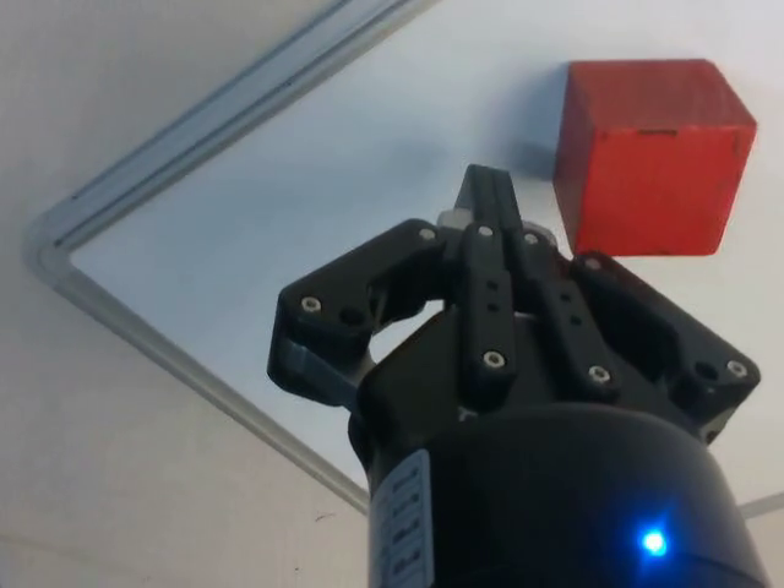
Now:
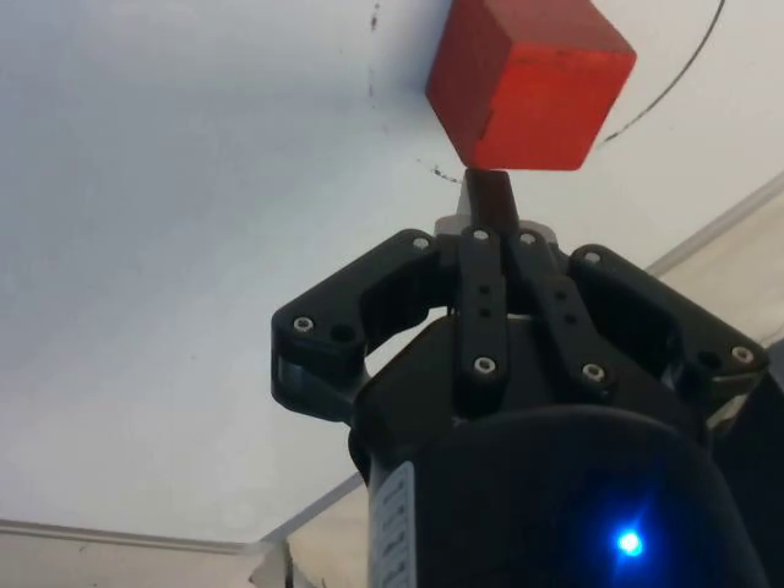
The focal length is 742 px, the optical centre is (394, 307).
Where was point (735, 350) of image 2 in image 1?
moved
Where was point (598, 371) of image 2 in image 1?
moved
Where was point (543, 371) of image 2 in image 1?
moved
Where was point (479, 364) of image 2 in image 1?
moved
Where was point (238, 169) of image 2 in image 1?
out of view
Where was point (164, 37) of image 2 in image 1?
out of view
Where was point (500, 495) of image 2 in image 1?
on the gripper
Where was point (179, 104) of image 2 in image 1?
out of view
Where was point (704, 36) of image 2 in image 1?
out of view
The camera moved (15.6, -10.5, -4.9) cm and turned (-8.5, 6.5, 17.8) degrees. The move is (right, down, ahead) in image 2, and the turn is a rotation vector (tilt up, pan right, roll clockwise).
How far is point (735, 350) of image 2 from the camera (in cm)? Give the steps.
Match in image 1: it moved, so can't triangulate
Depth by eye ≈ 16.1 cm
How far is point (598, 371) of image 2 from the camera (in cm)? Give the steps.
Match in image 1: it moved, so can't triangulate
Depth by eye ≈ 14.2 cm
